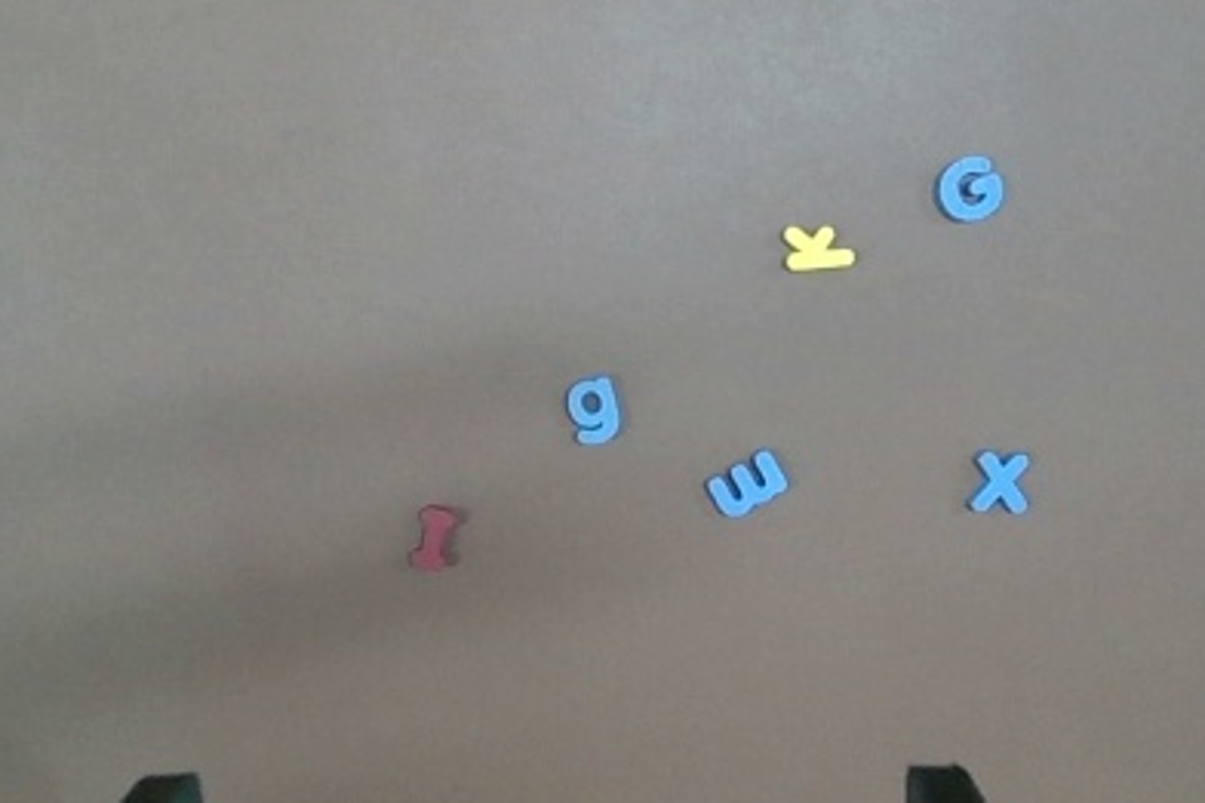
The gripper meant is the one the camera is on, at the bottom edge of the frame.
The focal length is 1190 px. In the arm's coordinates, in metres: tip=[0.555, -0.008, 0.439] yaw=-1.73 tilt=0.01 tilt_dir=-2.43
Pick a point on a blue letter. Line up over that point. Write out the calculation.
Blue letter: pixel (591, 395)
Going straight down, the gripper lands at: (597, 360)
Gap right in the picture: about -0.003 m
Gap up in the picture: about -0.017 m
Picture right, in the arm's axes = (cos(yaw), sin(yaw)) = (cos(-1.73), sin(-1.73)) = (-0.159, -0.987)
Picture up, in the arm's axes = (-sin(yaw), cos(yaw)) = (0.987, -0.159)
Move = gap right * picture right + gap up * picture up = -0.003 * (-0.159, -0.987) + (-0.017) * (0.987, -0.159) = (-0.016, 0.006) m
New position = tip + move = (0.555, -0.008) + (-0.016, 0.006) = (0.539, -0.002) m
Distance to move = sqrt((-0.016)^2 + 0.006^2) = 0.017 m
Lined up before moving (within 0.02 m)? 0.017 < 0.02, so yes
